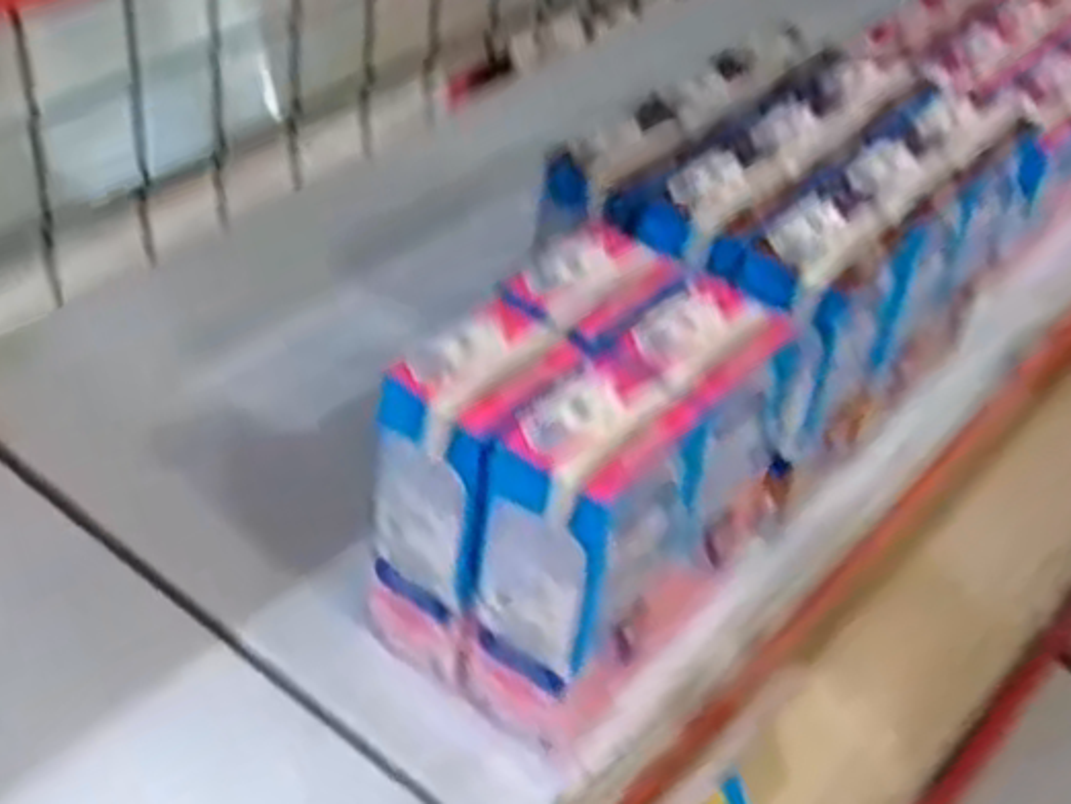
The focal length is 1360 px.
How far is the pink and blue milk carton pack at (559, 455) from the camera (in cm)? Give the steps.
Opposite edges: (710, 274), (403, 657)
True span ≈ 15.2 cm
Span in the image = sqrt((710 - 403)^2 + (657 - 274)^2) = 491 px
Distance = focal length * true span / span in the image = 1360 * 15.2 / 491 = 42.1 cm
